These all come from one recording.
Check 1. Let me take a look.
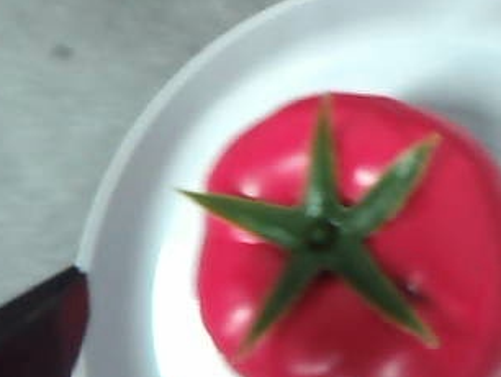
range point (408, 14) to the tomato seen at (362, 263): 3.4 inches
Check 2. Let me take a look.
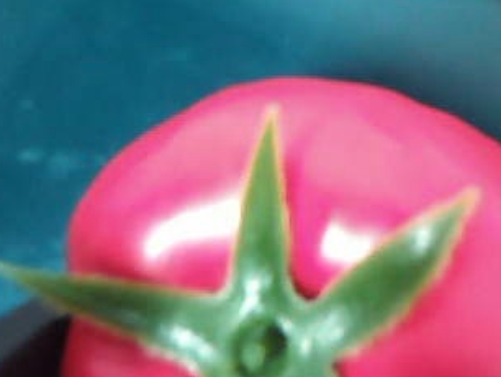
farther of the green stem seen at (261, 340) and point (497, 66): point (497, 66)
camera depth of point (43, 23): 6.5 inches
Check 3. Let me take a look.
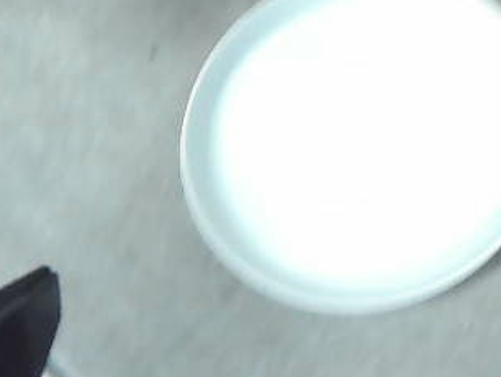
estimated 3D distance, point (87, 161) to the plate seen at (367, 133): 6.3 inches
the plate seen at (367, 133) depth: 14.7 inches
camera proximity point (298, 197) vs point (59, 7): point (298, 197)
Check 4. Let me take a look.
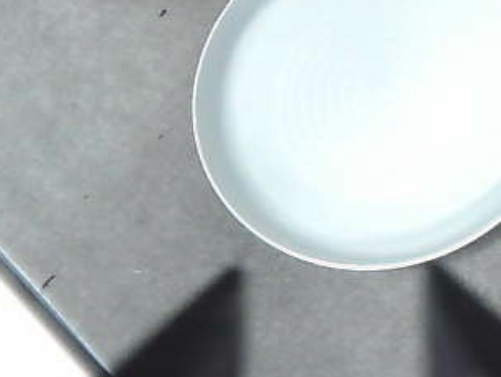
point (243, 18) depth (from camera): 15.4 inches
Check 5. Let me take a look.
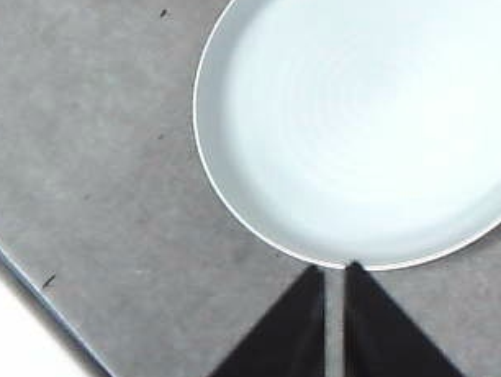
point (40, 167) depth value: 16.6 inches
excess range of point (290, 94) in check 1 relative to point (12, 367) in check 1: 4.5 inches
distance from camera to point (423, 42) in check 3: 14.9 inches
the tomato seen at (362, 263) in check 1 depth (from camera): 6.1 inches
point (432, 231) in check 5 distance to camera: 13.0 inches
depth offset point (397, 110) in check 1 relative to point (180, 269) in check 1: -2.3 inches
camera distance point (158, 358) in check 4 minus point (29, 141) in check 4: -13.2 inches
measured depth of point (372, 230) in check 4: 13.5 inches
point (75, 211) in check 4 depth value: 16.0 inches
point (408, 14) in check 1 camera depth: 8.1 inches
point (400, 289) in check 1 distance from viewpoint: 6.0 inches
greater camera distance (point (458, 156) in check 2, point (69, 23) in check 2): point (69, 23) in check 2
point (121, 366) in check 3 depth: 15.0 inches
